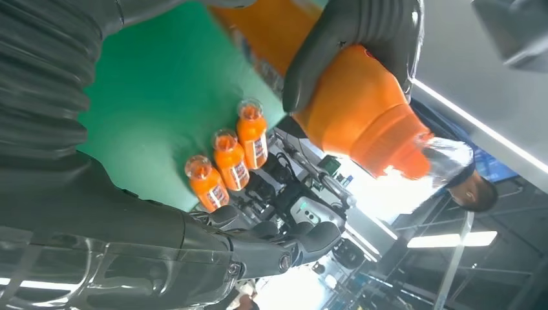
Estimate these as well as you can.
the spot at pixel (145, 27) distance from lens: 36 centimetres
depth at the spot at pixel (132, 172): 52 centimetres
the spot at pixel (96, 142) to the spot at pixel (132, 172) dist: 11 centimetres
